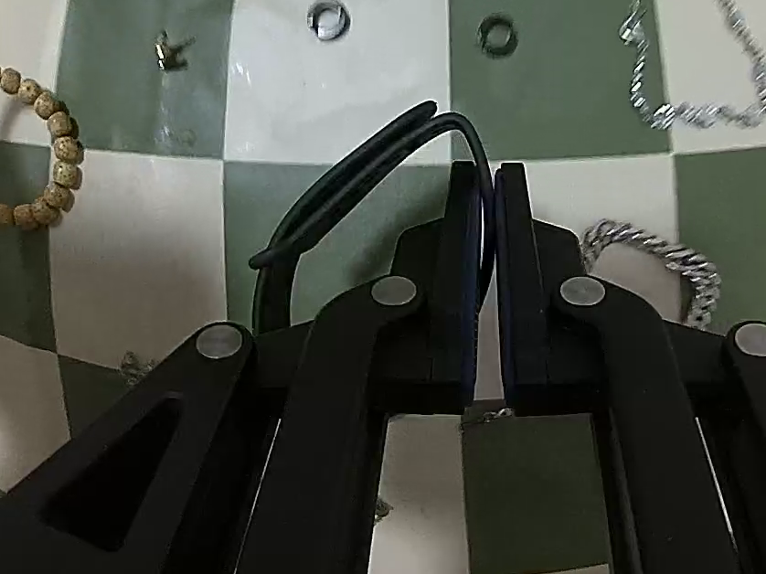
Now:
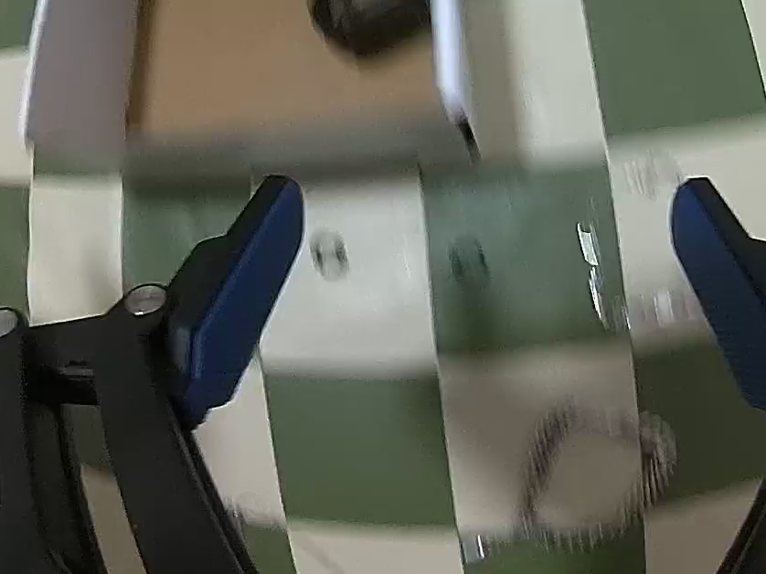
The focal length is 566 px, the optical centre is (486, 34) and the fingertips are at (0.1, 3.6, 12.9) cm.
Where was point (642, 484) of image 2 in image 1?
[681, 318]
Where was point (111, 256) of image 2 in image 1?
[51, 26]
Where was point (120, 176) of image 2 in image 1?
out of view
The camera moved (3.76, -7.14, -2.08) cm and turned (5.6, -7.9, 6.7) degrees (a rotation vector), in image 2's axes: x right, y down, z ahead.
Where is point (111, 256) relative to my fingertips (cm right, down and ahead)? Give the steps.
Match in image 1: (51, 26)
Lens distortion: too large to triangulate
Depth: about 21.2 cm
Right of the camera: about -18.1 cm
Down from the camera: about 10.7 cm
Offset = (right, down, depth) - fingertips = (-18.1, 10.7, 21.2) - (0.1, 3.6, 12.9) = (-18.2, 7.1, 8.3) cm
Between the fingers? no
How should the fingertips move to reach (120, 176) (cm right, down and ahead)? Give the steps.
Match in image 1: out of view, so can't triangulate
Depth: about 22.0 cm
Right of the camera: about -17.3 cm
Down from the camera: about 6.7 cm
Offset = (right, down, depth) - fingertips = (-17.3, 6.7, 22.0) - (0.1, 3.6, 12.9) = (-17.4, 3.1, 9.1) cm
Between the fingers? no
